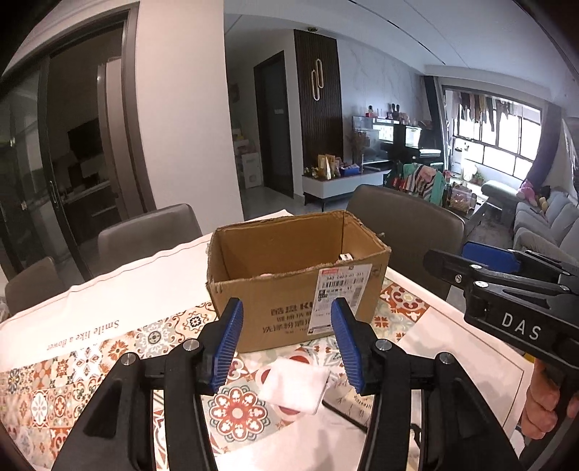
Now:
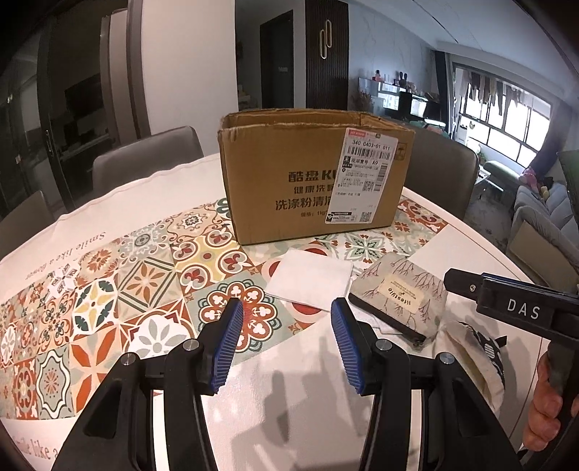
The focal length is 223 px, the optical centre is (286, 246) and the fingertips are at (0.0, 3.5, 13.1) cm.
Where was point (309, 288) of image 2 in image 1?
[292, 395]
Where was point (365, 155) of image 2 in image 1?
[339, 285]
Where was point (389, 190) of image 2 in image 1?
[365, 302]
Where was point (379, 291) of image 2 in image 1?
[346, 399]
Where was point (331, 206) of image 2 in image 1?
[311, 324]
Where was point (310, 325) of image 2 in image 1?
[292, 423]
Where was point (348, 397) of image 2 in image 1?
out of view
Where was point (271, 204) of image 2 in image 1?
[259, 330]
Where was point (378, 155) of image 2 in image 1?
[352, 281]
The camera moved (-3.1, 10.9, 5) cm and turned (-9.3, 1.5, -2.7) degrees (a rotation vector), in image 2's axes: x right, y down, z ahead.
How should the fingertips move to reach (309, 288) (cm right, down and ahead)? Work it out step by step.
Match in image 1: (292, 395)
Lens distortion: too large to triangulate
Estimated depth ≈ 22.5 cm
Right of the camera = (x − centre x) × depth ÷ focal length = (309 − 286) × 22.5 ÷ 223 = 2.3 cm
Down from the camera = (y − centre y) × depth ÷ focal length = (288 − 246) × 22.5 ÷ 223 = 4.2 cm
Offset = (right, down, depth) − fingertips = (2.3, 4.2, 22.5) − (0.0, 3.5, 13.1) = (2.3, 0.7, 9.4) cm
Between the fingers? no
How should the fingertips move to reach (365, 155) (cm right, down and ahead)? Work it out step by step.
Match in image 1: (339, 285)
Lens distortion: too large to triangulate
Estimated depth ≈ 22.6 cm
Right of the camera ≈ 8.9 cm
Down from the camera ≈ -10.3 cm
Offset = (right, down, depth) − fingertips = (8.9, -10.3, 22.6) − (0.0, 3.5, 13.1) = (8.9, -13.8, 9.5) cm
Between the fingers? no
